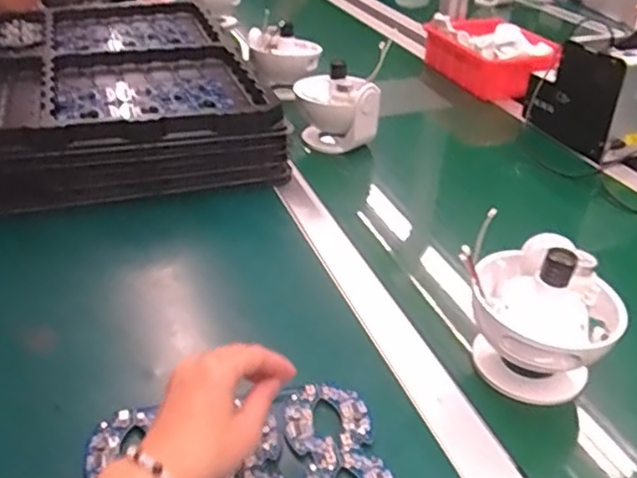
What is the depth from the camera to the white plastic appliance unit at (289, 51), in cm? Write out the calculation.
Opposite edges: (249, 51), (322, 51)
Real size across the line of sight ≈ 12.1 cm
Apparent size = 322 - 249 = 73 px
Focal length ≈ 630 px
Depth = focal length × real size / apparent size = 630 × 12.1 / 73 = 104.4 cm
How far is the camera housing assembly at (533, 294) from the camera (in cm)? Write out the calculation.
Opposite edges: (462, 246), (608, 352)
Real size across the line of sight ≈ 14.8 cm
Apparent size = √((608 - 462)² + (352 - 246)²) = 180 px
Depth = focal length × real size / apparent size = 630 × 14.8 / 180 = 51.8 cm
